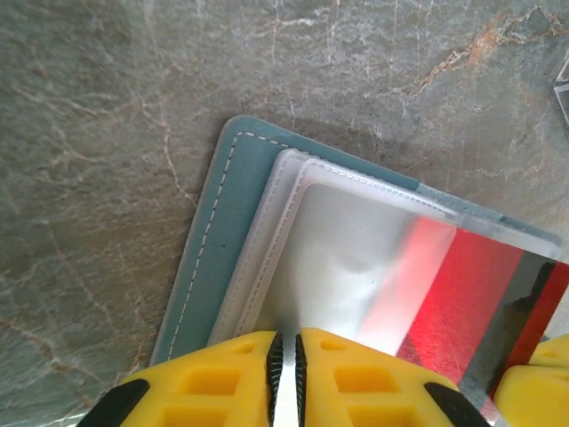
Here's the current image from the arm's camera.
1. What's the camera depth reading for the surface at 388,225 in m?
0.094 meters.
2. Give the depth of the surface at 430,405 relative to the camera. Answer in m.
0.056 meters.
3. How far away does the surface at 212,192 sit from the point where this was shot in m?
0.078 meters.
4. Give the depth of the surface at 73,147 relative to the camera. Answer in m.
0.062 meters.
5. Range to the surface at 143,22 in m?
0.061 meters.
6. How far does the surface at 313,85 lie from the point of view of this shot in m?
0.084 meters.
